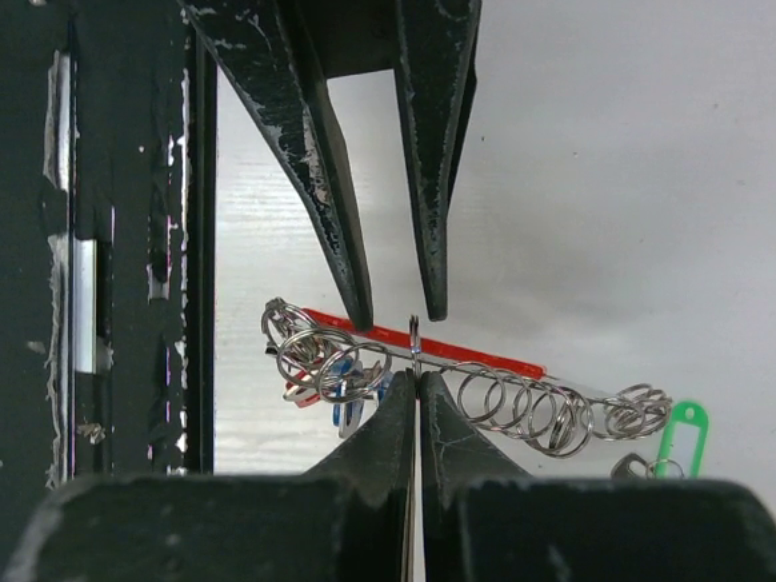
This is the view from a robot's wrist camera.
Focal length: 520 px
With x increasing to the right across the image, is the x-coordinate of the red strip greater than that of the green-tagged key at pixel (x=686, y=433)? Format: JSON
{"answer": "no"}
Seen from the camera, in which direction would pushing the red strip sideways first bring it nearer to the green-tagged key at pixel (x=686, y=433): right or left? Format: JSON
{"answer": "right"}
